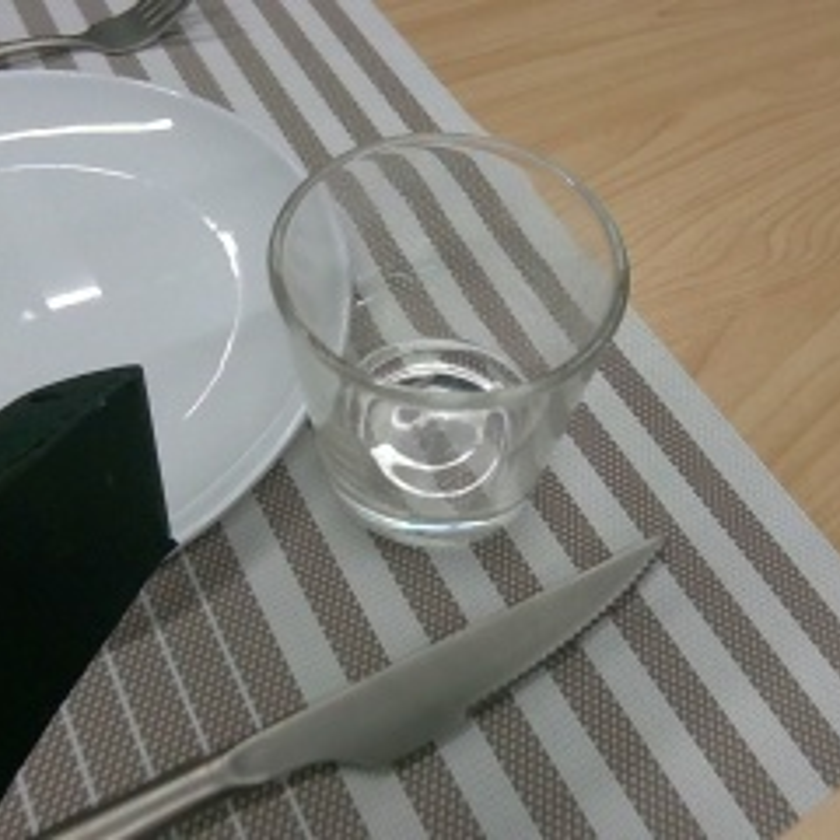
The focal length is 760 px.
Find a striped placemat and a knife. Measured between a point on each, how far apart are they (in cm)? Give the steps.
Striped placemat: pixel (750, 680), depth ≈ 20.2 cm
Knife: pixel (411, 705), depth ≈ 18.5 cm
Offset in the image plane ≈ 8.9 cm
Depth offset = 20.2 - 18.5 = 1.7 cm
Straight-line distance = sqrt(offset in the image plane^2 + depth offset^2) = sqrt(8.9^2 + 1.7^2) = 9.1 cm
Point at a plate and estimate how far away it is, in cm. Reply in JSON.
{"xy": [12, 218], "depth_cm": 25.0}
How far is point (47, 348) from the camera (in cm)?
22.8
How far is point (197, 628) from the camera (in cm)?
19.4
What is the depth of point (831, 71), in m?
0.353
